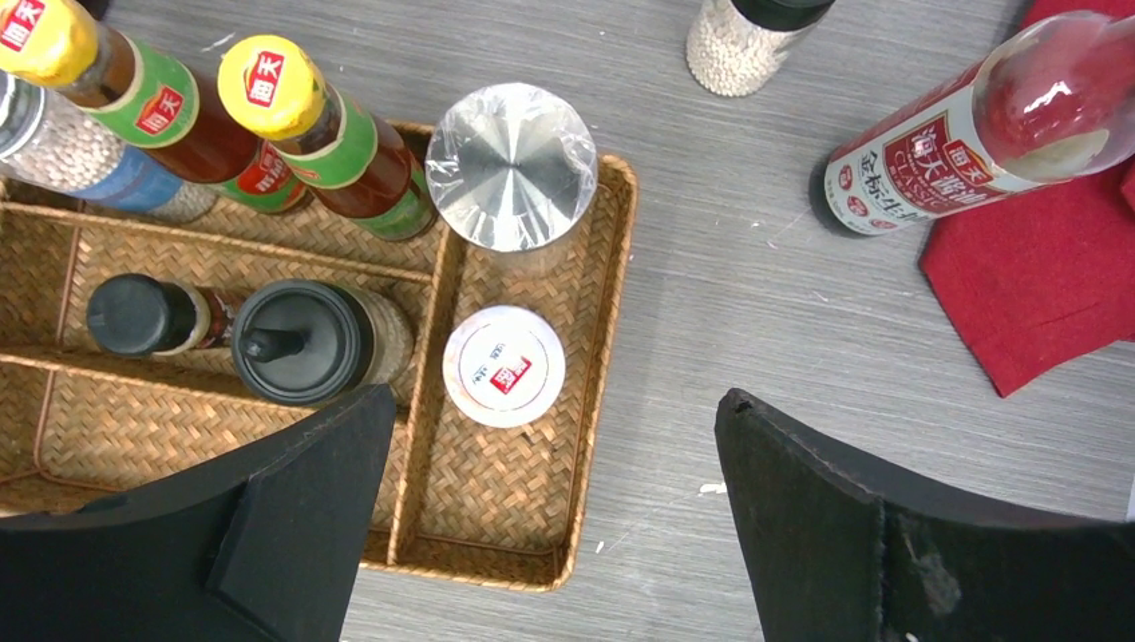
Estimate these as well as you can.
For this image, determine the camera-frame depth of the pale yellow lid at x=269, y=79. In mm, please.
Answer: Maybe 193 millimeters.
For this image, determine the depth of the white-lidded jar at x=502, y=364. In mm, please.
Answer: Maybe 289 millimeters.
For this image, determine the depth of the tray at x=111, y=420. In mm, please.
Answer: Maybe 377 millimeters.
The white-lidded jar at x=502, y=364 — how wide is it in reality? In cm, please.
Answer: I'd say 6.1 centimeters.
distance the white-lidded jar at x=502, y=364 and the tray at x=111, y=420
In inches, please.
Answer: About 11.2 inches.
